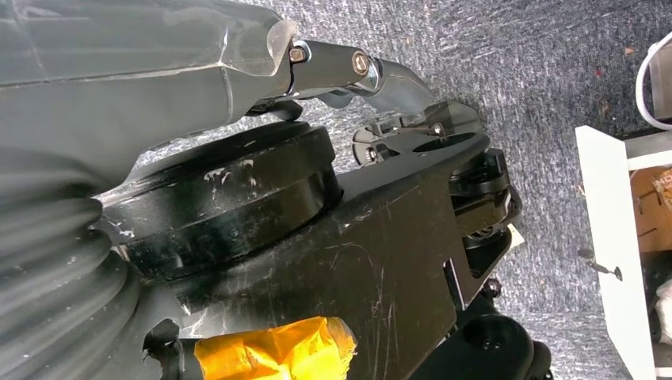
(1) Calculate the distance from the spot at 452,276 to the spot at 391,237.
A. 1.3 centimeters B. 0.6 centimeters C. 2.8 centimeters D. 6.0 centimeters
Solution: D
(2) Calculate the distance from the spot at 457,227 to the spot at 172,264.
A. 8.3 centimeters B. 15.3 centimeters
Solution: B
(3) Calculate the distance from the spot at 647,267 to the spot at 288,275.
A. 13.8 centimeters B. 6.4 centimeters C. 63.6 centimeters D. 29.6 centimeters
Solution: C
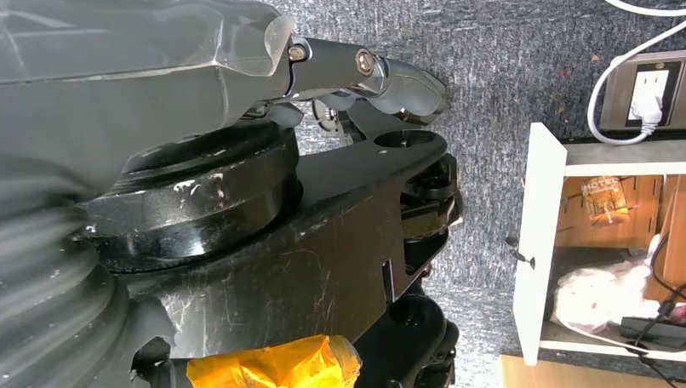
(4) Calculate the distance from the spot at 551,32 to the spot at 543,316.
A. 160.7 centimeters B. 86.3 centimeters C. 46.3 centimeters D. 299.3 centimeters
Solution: C
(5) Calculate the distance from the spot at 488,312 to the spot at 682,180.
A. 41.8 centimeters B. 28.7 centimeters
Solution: A
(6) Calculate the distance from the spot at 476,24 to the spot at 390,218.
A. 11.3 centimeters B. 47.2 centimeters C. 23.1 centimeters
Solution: B
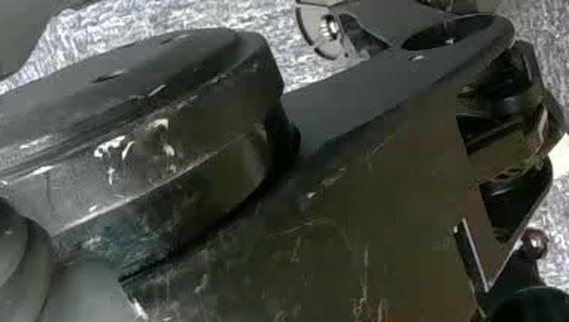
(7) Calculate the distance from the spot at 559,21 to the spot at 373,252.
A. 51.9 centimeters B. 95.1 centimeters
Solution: A
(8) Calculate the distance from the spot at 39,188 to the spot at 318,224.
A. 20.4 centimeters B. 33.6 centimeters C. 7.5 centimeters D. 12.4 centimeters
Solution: C
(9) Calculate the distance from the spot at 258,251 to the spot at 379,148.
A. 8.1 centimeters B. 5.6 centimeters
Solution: B
